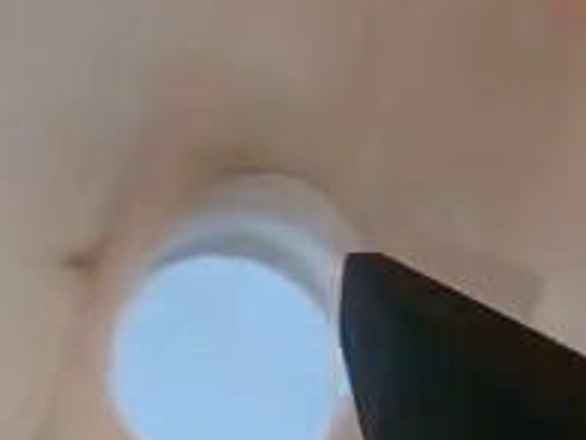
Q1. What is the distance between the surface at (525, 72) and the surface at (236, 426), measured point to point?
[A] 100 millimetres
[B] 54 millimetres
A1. [A]

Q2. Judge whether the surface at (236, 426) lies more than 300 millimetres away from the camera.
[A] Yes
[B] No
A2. [B]

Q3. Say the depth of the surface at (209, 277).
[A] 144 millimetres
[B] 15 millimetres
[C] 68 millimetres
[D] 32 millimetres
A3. [A]

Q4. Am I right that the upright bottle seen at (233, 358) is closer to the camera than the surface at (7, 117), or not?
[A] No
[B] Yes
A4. [B]

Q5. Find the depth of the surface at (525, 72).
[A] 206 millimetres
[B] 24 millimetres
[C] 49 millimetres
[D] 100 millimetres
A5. [A]

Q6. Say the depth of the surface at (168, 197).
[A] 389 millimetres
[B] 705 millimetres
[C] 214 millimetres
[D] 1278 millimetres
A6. [C]

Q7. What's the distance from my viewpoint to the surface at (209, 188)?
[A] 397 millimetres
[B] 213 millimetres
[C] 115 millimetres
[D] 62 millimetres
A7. [B]

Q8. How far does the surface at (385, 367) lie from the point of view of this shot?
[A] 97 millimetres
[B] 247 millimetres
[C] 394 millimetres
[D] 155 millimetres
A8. [A]

